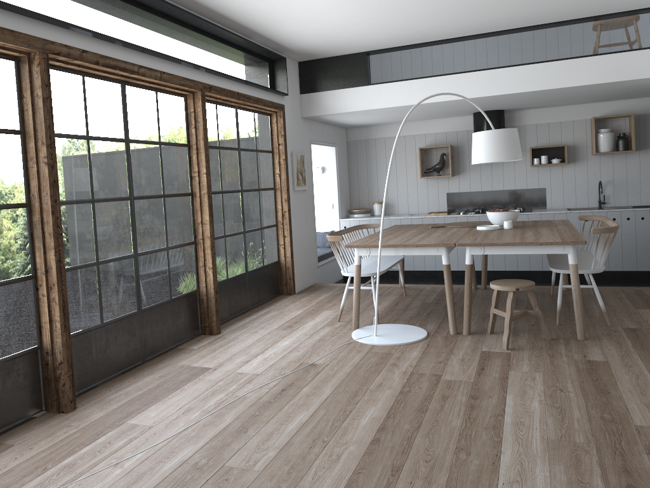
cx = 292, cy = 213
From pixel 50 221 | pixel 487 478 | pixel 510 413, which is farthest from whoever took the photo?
pixel 50 221

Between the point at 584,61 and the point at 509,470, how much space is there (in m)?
4.83

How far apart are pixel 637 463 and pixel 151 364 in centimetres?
317

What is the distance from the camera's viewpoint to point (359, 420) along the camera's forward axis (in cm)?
303

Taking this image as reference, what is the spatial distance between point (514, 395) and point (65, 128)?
10.6 feet

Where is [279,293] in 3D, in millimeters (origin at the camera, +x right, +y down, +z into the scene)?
(-152, 941, 6659)

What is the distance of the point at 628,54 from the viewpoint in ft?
18.7

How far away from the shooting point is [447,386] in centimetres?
346

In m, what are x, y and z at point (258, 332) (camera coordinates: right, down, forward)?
(-0.30, 1.06, 5.02)

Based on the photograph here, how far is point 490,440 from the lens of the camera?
272 centimetres

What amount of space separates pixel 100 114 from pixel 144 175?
24.4 inches

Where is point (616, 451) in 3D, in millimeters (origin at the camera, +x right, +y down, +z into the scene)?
(1469, 1073, 2536)

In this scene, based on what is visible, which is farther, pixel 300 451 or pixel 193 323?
pixel 193 323

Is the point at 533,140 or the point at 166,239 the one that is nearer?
the point at 166,239

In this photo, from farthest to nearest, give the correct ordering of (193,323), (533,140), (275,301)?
(533,140) > (275,301) > (193,323)

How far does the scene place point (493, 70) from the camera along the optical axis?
6.20 meters

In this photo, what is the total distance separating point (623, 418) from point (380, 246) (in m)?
2.15

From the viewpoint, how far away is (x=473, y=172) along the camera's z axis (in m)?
8.16

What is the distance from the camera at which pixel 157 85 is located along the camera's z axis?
4.47 metres

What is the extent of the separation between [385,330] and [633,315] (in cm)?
214

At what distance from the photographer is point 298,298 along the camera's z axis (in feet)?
21.2

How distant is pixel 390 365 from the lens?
3916 millimetres

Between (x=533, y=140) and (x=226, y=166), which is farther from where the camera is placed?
(x=533, y=140)
